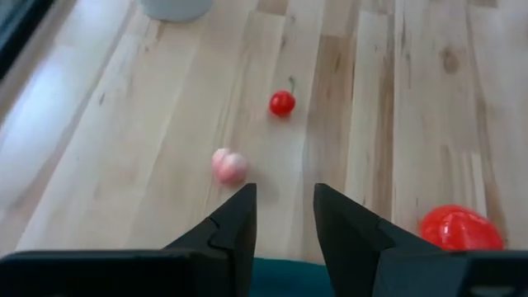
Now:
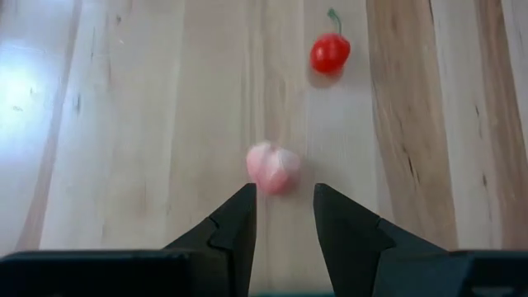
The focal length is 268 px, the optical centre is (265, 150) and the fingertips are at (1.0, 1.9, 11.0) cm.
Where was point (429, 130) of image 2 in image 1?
[336, 164]
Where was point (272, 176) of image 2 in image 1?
[225, 169]
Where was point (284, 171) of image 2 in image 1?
[234, 167]
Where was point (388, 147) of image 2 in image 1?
[308, 169]
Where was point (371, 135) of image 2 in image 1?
[299, 159]
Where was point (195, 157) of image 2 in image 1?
[177, 152]
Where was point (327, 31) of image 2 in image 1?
[284, 89]
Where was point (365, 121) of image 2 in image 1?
[297, 150]
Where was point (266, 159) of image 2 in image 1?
[224, 157]
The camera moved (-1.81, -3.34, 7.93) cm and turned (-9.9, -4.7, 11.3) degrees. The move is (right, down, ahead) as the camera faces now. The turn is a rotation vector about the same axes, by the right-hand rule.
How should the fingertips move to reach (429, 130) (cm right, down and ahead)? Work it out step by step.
Match in image 1: (336, 164)
Lens distortion: small
Corrected for the turn = (336, 164) rotated by (9.9, 4.7, -11.3) degrees = (358, 101)
Shift in x = 358 - 429 = -71 px
Pixels from centre = 358 - 265 = 93 px
Depth = (focal length * move right - pixels from centre * move ahead) / shift = (268 * (-1.81) - 93 * 7.93) / (-71) = (-485.08 - 737.49) / (-71) = -1222.57 / (-71) = 17.2 cm
Right of the camera = (x - centre x) * depth / focal length = (429 - 265) * 17.2 / 268 = 10.5 cm
Down from the camera = (y - centre y) * depth / focal length = (130 - 150) * 17.2 / 268 = -1.3 cm
Offset = (right, down, depth) - fingertips = (10.5, -1.3, 17.2) - (1.0, 1.9, 11.0) = (9.5, -3.2, 6.2) cm
Is that point where the fingertips would close? no
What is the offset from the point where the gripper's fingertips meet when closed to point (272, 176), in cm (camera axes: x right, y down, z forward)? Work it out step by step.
Match in image 1: (225, 169)
Lens distortion: small
Corrected for the turn = (225, 169) rotated by (9.9, 4.7, -11.3) degrees = (247, 128)
Shift in y = 128 - 176 = -48 px
Pixels from centre = 128 - 150 = -22 px
Depth = (focal length * move down - pixels from centre * move ahead) / shift = (268 * (-3.34) - (-22) * 7.93) / (-48) = (-895.12 - (-174.46)) / (-48) = -720.66 / (-48) = 15.0 cm
Right of the camera = (x - centre x) * depth / focal length = (272 - 265) * 15.0 / 268 = 0.4 cm
Down from the camera = (y - centre y) * depth / focal length = (176 - 150) * 15.0 / 268 = 1.5 cm
Offset = (right, down, depth) - fingertips = (0.4, 1.5, 15.0) - (1.0, 1.9, 11.0) = (-0.6, -0.4, 4.0) cm
Is that point where the fingertips would close? no
